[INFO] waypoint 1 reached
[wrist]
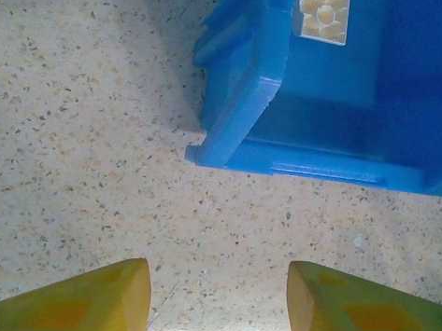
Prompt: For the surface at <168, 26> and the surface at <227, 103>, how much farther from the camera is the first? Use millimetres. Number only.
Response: 72

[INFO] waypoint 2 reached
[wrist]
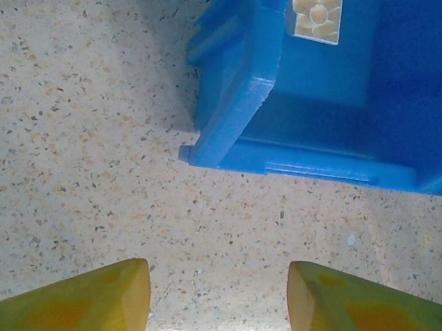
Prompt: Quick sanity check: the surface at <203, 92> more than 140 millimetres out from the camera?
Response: Yes.

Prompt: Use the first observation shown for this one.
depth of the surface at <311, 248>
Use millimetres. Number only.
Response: 266

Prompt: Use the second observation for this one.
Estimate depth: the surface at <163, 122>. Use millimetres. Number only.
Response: 225

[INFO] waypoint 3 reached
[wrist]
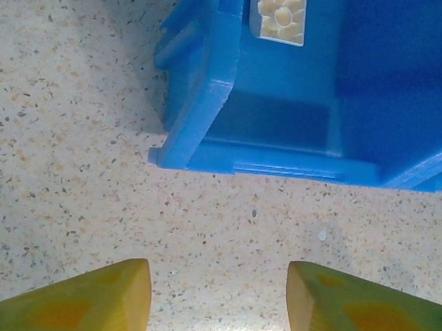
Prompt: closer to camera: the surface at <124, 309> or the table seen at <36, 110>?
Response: surface at <124, 309>

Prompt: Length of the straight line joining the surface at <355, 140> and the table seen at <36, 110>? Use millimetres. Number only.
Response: 213

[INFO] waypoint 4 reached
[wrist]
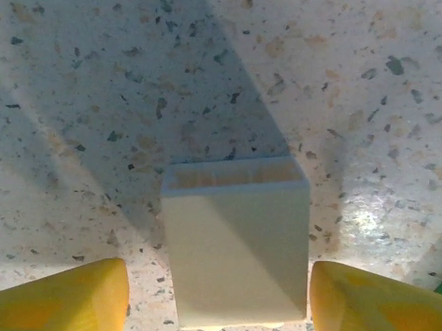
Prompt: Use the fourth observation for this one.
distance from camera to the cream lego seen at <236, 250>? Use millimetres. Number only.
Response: 82

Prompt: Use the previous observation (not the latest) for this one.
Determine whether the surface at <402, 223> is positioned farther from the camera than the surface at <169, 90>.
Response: Yes.

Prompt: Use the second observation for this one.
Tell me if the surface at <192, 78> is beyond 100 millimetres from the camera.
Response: Yes.

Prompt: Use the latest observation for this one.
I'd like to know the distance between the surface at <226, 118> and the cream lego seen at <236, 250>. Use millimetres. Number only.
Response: 30

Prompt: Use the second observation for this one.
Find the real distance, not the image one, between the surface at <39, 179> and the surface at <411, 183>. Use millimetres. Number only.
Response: 220

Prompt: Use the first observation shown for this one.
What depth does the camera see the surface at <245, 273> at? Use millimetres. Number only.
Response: 252

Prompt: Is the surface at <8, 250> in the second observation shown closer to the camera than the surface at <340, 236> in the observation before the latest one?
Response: Yes.

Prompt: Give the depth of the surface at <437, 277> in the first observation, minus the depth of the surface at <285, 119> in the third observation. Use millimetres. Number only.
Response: 43

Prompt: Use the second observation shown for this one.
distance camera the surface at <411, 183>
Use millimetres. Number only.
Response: 223

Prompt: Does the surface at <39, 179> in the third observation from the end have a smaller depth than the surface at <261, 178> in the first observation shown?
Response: Yes.

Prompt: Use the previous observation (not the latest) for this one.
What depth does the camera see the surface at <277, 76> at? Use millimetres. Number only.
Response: 258

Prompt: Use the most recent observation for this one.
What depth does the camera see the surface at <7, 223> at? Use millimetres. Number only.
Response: 96

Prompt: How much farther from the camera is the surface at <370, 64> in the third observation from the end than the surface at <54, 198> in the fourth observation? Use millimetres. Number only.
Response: 175

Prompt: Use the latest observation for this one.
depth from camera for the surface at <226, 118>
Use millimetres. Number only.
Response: 86

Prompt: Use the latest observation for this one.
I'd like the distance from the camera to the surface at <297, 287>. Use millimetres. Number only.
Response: 87

